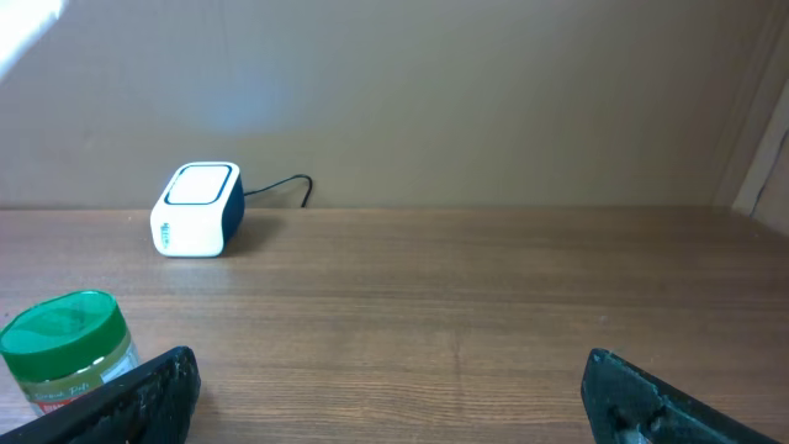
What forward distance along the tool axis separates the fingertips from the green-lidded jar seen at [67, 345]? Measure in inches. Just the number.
4.7

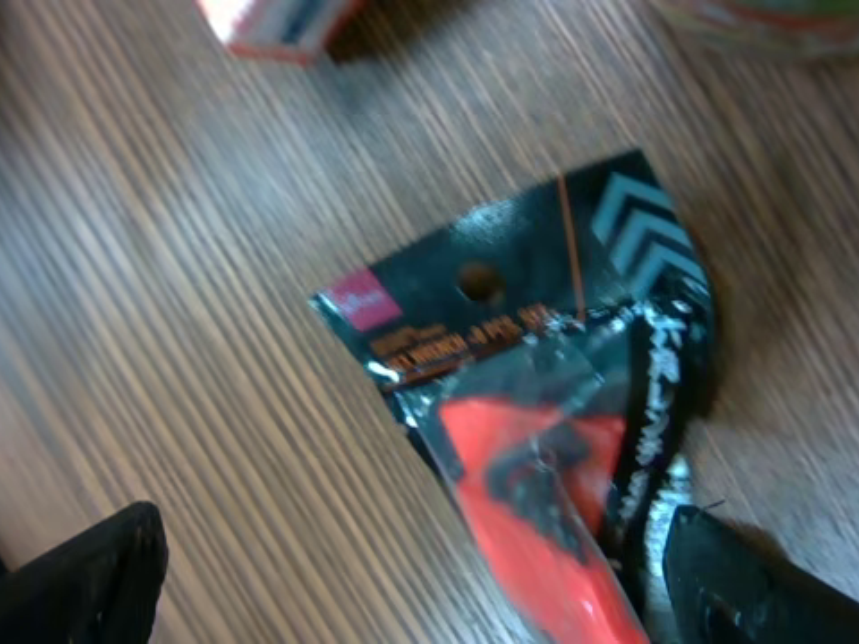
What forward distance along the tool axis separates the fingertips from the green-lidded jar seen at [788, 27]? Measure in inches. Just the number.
1.2

